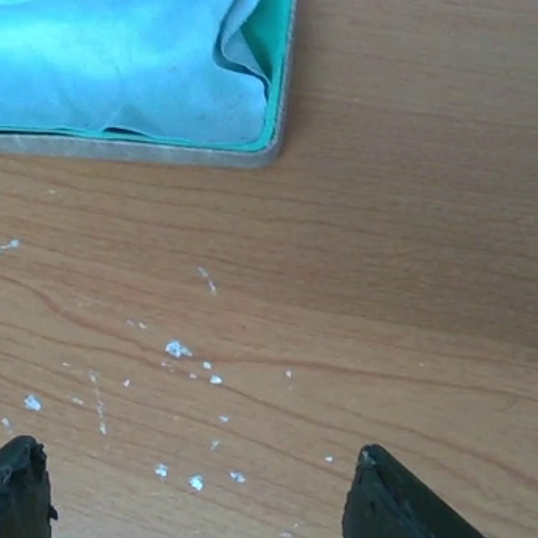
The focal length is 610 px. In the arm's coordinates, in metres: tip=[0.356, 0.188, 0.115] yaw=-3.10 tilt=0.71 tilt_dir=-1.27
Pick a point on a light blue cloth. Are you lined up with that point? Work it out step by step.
Light blue cloth: pixel (83, 44)
Where the gripper would land if lowered vertically: (272, 422)
Error right in the picture ≈ -0.064 m
Error up in the picture ≈ 0.133 m
Picture right, in the arm's axes = (cos(yaw), sin(yaw)) = (cos(-3.10), sin(-3.10)) = (-0.999, -0.042)
Picture up, in the arm's axes = (-sin(yaw), cos(yaw)) = (0.042, -0.999)
Move = error right × picture right + error up × picture up = -0.064 × (-0.999, -0.042) + 0.133 × (0.042, -0.999) = (0.070, -0.130) m
New position = tip + move = (0.356, 0.188) + (0.070, -0.130) = (0.426, 0.058) m
Distance to move = √(0.070² + (-0.130)²) = 0.148 m
Lined up (within 0.02 m)? 0.148 ≥ 0.02, so no
